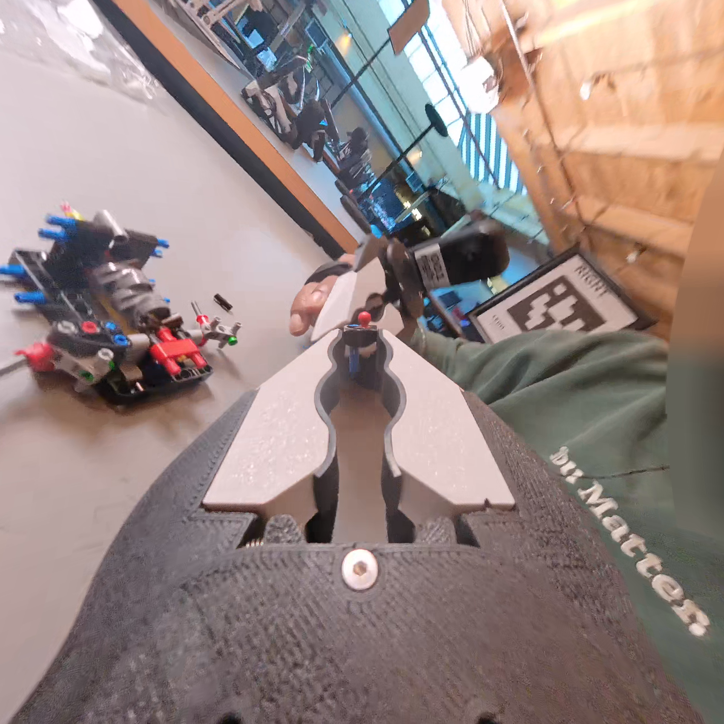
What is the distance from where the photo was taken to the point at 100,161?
24.1cm

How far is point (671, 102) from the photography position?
2.844 meters

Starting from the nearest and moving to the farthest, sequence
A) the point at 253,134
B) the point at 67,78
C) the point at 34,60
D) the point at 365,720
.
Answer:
the point at 365,720
the point at 34,60
the point at 67,78
the point at 253,134

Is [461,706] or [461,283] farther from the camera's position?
[461,283]

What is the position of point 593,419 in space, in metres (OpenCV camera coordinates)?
(0.225, 0.056, 0.295)

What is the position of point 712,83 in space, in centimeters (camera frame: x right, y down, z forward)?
(285.0, -226.1, 247.0)

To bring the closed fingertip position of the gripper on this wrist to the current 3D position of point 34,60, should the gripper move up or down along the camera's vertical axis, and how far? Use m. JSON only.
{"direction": "up", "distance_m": 0.237}

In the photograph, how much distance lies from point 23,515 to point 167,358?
73mm

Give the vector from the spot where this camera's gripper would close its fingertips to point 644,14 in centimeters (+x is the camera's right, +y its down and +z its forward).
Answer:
(238.4, -291.7, 241.0)

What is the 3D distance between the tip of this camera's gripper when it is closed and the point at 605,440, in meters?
0.251

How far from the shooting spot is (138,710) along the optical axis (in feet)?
0.122

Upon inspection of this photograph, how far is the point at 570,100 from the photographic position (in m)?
3.886

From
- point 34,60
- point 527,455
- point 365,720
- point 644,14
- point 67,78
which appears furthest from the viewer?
point 644,14

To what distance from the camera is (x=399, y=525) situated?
9.03 inches

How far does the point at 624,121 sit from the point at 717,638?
5109mm

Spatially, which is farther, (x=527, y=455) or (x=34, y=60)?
(x=34, y=60)

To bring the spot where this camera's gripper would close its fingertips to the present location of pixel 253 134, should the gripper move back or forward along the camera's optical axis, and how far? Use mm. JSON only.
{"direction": "forward", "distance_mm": 363}

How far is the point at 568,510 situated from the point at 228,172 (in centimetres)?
57.2

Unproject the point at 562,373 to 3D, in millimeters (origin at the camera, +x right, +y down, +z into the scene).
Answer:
(224, 12, 340)

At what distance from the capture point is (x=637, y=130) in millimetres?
3273

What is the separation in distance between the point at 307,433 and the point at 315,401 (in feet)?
0.041

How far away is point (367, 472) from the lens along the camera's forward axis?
0.891 feet

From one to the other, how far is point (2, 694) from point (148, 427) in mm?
88

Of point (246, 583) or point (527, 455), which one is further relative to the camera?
point (527, 455)

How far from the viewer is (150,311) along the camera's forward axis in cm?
15.1

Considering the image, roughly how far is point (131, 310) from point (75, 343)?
0.035 meters

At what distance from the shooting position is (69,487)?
0.366 feet
